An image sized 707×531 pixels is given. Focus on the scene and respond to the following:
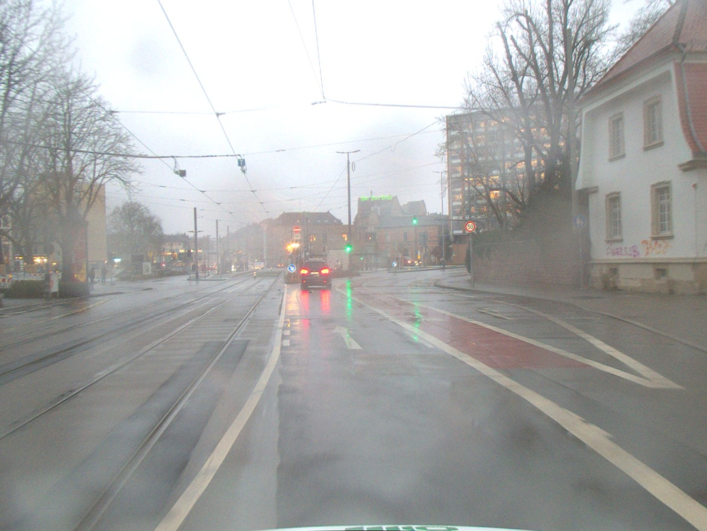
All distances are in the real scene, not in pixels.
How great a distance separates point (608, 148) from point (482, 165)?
35.8 ft

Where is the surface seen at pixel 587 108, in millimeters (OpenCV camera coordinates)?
(10305, -6559, 31174)

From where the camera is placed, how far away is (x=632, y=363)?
10742 mm

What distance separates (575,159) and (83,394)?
99.7ft

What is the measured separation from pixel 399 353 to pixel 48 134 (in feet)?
78.6

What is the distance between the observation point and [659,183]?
26.1 meters

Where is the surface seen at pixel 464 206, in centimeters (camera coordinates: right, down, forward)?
(638, -324, 4100)

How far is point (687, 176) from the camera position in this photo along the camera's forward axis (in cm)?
2425

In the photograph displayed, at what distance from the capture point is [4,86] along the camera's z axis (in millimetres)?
28810

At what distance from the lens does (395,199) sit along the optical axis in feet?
136

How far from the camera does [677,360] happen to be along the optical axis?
11.3 m

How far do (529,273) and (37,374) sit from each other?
3333 centimetres

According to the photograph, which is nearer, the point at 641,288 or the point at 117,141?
the point at 641,288

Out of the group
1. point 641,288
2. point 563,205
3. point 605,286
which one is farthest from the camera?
point 563,205

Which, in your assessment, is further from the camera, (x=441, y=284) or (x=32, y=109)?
(x=441, y=284)

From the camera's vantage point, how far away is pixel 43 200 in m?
41.7

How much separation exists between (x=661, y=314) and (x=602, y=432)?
42.8ft

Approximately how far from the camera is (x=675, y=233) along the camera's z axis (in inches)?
990

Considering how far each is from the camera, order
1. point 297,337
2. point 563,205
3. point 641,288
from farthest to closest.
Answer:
point 297,337
point 563,205
point 641,288

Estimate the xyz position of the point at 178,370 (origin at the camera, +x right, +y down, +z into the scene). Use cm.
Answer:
(-257, 146, 1050)

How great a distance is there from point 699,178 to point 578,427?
1970 cm

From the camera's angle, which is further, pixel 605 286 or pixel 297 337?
pixel 297 337

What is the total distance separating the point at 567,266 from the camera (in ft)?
108
